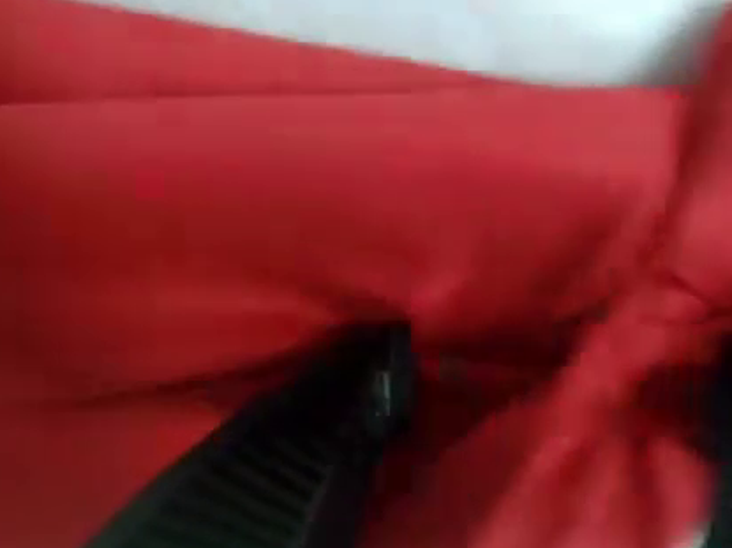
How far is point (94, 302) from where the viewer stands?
0.405 ft

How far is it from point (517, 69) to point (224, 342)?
6.1 cm

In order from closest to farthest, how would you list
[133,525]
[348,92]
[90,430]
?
[133,525] → [348,92] → [90,430]

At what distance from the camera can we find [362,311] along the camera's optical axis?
0.13 metres

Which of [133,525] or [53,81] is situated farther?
[53,81]

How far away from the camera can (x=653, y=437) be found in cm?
12.4

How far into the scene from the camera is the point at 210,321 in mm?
126

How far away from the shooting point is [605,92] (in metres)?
0.11

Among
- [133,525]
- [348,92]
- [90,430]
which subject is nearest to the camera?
[133,525]

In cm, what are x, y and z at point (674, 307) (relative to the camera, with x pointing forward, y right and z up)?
(11.7, 4.7, -0.5)

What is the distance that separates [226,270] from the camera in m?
0.12

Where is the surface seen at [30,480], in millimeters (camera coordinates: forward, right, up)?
(140, -54, -34)

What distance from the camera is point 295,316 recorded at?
0.416ft

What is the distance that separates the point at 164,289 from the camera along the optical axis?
0.403ft

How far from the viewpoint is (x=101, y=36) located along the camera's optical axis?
11.1 centimetres

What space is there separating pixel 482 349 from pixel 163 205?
0.05m

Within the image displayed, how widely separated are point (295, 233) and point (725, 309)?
0.216ft

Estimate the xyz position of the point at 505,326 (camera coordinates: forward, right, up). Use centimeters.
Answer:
(12.5, 2.2, -0.8)

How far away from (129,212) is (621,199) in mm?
70

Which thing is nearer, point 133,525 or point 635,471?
point 133,525

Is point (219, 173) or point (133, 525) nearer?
point (133, 525)

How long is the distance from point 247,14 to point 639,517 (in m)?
0.10

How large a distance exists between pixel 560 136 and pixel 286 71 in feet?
0.13
